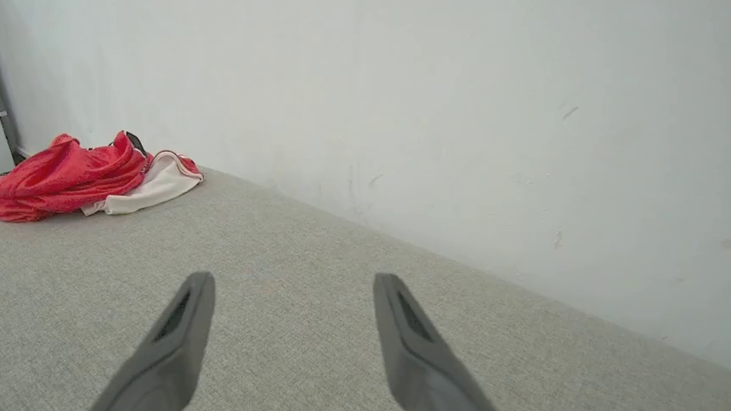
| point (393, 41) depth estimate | 20 inches |
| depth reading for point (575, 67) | 16 inches |
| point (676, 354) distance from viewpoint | 13 inches |
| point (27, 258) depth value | 12 inches |
